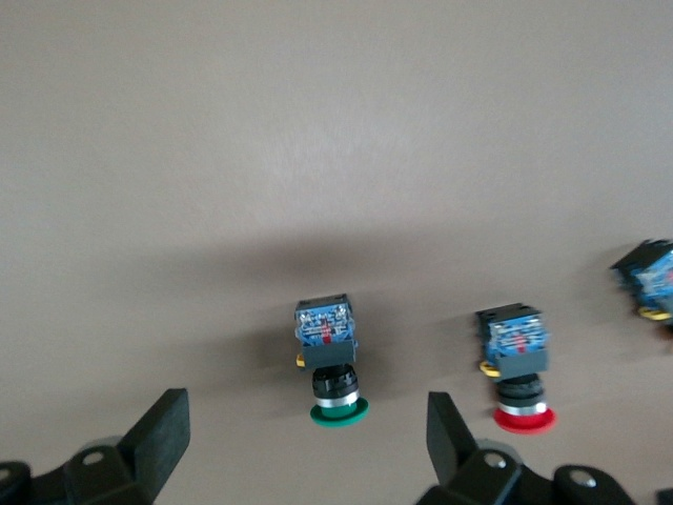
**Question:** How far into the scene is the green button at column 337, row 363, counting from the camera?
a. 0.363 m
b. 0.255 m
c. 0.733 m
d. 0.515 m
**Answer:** b.

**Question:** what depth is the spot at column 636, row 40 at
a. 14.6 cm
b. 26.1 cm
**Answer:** b.

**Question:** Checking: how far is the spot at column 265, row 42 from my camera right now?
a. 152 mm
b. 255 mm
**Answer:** b.

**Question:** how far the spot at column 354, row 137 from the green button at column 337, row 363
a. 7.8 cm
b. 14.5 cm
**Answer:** b.

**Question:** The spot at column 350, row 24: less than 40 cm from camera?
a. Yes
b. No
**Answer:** a.

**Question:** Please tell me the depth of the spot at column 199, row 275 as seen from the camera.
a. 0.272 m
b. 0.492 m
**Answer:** a.

